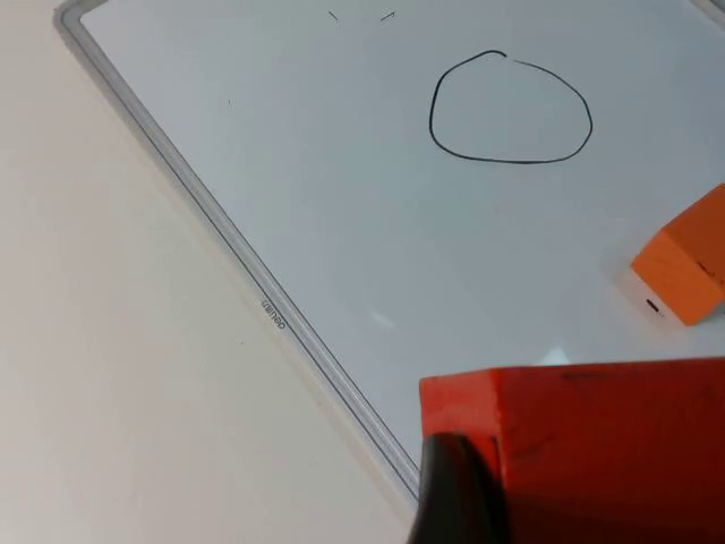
the circle at (510, 108) width, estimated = 0.11 m
the circle at (510, 108) distance from the red cube at (589, 442) = 0.40 m
deeper of the red cube at (589, 442) and the circle at (510, 108) = the circle
